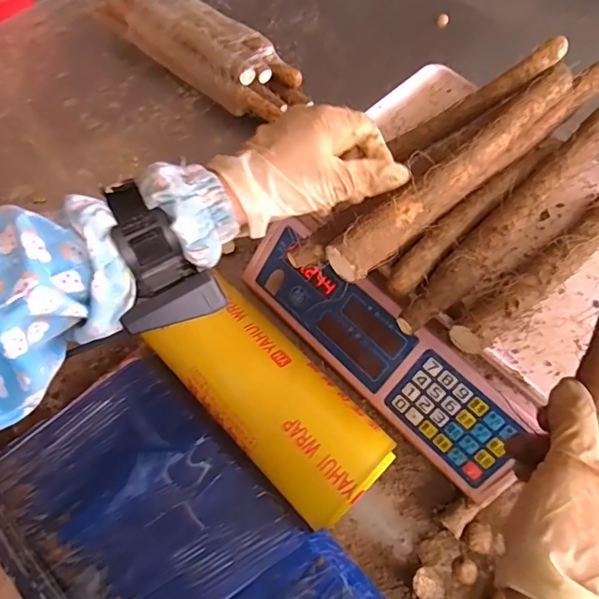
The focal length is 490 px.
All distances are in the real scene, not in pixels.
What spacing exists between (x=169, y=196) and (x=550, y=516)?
10.76 inches

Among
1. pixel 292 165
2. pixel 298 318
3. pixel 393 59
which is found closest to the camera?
pixel 292 165

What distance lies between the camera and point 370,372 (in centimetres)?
48.5

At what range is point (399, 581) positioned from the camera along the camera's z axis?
439mm

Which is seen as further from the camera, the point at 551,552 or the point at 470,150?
the point at 470,150

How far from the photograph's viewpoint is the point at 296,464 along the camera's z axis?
402 millimetres

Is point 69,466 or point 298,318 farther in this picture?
point 298,318

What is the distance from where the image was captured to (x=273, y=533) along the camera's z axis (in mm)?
410

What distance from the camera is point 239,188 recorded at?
32.1cm

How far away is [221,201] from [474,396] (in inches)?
11.09

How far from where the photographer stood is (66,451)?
44.4 cm

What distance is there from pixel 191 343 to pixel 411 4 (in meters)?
0.676

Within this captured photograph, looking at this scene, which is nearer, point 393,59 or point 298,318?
point 298,318

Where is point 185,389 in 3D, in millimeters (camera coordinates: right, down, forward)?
(-111, 87, 473)

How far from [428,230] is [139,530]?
13.98 inches

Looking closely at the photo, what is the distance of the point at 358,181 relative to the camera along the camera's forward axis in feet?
1.143

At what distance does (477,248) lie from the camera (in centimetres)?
40.5

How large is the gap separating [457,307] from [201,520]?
11.11 inches

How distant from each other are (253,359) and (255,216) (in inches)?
6.42

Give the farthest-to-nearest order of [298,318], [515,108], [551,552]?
[298,318] > [515,108] > [551,552]

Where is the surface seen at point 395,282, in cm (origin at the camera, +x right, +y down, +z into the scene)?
(7.8, -1.4, 39.6)

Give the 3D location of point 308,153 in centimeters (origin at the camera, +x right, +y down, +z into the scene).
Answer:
(0.6, -9.7, 32.7)

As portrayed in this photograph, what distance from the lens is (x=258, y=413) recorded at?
419 mm
